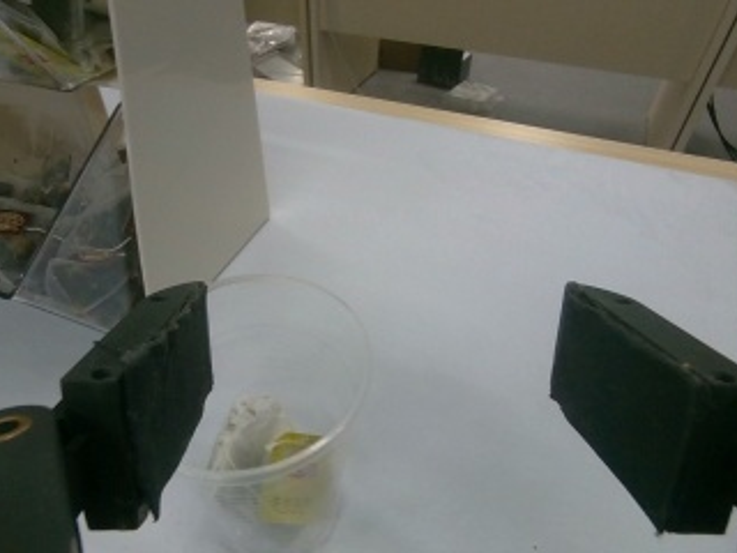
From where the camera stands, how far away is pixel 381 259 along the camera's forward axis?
1.028ft

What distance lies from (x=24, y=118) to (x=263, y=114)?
0.724 feet

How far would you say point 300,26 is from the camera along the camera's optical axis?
159.2 cm

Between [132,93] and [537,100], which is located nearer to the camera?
[132,93]

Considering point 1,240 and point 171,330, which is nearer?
point 171,330

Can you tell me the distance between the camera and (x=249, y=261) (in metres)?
0.307

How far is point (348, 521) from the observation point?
19.8 centimetres

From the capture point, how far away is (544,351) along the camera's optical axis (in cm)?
26.5

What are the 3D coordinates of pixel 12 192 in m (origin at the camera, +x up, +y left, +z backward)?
(0.045, 0.192, -0.256)

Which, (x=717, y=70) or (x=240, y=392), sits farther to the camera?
(x=717, y=70)

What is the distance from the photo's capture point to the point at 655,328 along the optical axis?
0.082 m

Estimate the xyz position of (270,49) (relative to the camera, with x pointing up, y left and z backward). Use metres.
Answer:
(0.999, 0.432, -2.173)

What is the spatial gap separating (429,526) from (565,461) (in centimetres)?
6.8

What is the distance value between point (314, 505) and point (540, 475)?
97 millimetres

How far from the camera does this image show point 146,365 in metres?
0.070

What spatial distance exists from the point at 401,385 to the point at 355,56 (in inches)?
74.65

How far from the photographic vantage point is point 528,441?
8.97 inches
